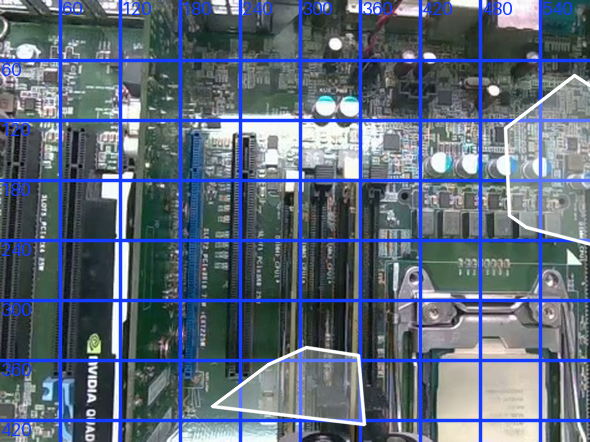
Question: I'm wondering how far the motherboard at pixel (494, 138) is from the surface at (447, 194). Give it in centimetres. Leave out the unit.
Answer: 3.1

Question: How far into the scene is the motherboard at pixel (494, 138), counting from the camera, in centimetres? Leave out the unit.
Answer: 19.7

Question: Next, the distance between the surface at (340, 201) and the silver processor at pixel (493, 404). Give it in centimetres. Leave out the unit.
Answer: 9.6

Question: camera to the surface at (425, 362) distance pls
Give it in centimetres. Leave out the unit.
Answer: 18.5

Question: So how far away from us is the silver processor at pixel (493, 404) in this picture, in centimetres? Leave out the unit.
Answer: 18.3

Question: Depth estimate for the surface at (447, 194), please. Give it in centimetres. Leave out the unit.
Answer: 19.4

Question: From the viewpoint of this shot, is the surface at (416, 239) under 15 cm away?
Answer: No.

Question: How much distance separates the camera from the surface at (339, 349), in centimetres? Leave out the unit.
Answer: 18.0

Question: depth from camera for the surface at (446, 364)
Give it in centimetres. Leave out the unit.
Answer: 18.4

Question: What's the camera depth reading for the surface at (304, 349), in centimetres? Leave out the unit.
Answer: 18.5

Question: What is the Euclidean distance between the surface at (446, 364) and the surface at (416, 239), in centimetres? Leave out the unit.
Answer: 4.9

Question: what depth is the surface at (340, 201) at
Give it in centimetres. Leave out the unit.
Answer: 18.7

